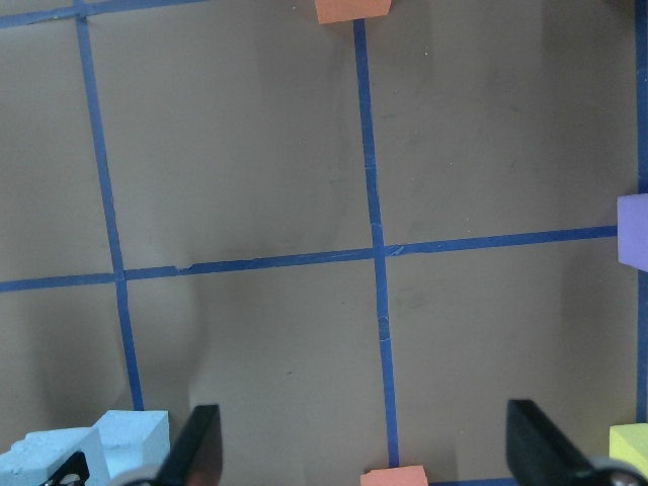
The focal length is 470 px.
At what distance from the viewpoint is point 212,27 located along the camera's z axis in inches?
16.09

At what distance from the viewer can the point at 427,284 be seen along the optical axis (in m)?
0.436

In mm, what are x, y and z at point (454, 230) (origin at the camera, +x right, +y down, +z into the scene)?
(116, -12, 428)

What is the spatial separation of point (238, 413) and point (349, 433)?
11.1 centimetres

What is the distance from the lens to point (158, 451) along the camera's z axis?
17.07 inches

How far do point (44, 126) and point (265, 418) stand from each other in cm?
34.4

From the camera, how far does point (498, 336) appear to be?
441mm

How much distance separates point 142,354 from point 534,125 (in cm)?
42.0

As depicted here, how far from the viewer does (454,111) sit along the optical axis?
1.352ft

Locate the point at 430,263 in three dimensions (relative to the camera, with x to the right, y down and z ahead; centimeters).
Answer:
(9.6, 1.9, 43.3)

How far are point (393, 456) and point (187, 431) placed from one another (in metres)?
0.386

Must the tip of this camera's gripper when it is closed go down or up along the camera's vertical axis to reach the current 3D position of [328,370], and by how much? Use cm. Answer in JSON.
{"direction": "down", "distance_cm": 6.4}

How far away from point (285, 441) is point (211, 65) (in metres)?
0.361

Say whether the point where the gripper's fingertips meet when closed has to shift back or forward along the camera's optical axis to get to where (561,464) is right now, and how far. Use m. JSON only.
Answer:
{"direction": "back", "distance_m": 0.050}

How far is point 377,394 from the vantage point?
1.489 ft

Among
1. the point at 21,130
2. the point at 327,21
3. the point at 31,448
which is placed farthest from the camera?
the point at 21,130

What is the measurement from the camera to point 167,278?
0.444 m

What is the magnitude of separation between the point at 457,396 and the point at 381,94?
0.952 ft

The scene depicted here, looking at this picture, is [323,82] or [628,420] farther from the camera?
[628,420]

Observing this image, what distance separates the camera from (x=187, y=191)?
1.416 feet

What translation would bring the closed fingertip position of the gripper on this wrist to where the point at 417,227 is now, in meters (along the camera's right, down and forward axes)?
(0.071, -0.072, 0.268)

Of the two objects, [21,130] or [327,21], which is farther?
[21,130]

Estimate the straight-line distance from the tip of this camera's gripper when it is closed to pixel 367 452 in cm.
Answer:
33.9

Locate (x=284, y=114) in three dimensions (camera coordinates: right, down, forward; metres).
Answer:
(-0.037, -0.114, 0.418)

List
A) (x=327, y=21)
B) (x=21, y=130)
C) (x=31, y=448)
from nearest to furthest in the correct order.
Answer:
(x=31, y=448)
(x=327, y=21)
(x=21, y=130)

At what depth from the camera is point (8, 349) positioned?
0.461 metres
